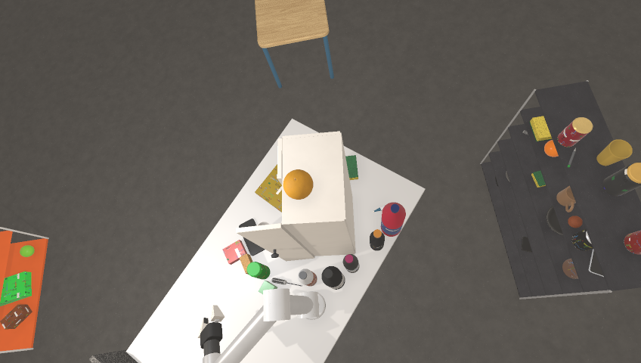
From this vantage point, how far off is the surface at 286,229? Roughly is fine. Tell me briefly. Answer: The camera is 1.1 metres from the surface at 286,229.
I'm trying to tell which is farther from the camera, the surface at 274,201 or the jar at pixel 258,270. Tell me briefly. Answer: The surface at 274,201 is farther.
depth of the box at pixel 234,252
Roughly is fine. Tell me briefly. Answer: Maybe 1.6 metres.
